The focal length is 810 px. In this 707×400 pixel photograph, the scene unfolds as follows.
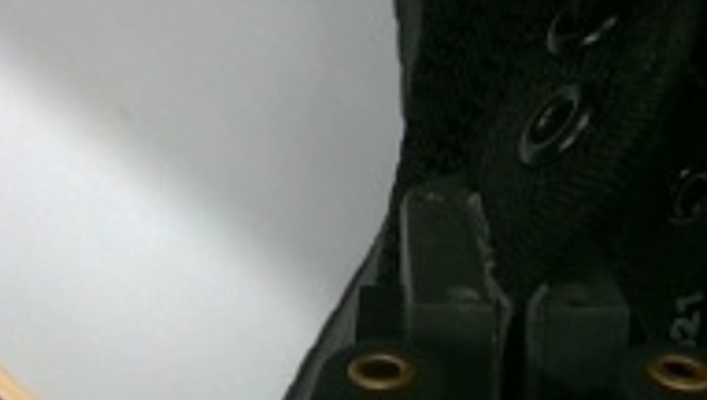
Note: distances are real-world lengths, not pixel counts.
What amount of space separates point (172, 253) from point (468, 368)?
167 mm

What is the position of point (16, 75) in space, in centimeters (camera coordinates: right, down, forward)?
(-10.2, -3.8, 25.1)

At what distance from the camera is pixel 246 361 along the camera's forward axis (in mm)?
229

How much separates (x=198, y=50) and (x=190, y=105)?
17 mm

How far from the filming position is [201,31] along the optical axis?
239 mm

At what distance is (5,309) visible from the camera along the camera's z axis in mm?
245

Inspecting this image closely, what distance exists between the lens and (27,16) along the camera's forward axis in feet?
0.83

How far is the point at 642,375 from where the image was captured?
0.07m

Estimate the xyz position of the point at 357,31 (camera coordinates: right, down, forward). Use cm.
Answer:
(0.1, -4.8, 22.9)

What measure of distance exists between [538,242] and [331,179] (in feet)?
0.46

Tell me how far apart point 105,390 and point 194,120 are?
82 mm

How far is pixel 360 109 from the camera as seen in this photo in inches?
8.93

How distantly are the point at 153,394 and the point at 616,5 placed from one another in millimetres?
183

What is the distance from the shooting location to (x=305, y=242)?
0.748ft

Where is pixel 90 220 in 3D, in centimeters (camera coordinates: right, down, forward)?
(-7.7, 0.6, 24.2)

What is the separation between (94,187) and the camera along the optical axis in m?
0.24

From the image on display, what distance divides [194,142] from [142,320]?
53 millimetres

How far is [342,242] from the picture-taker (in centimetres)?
22.6
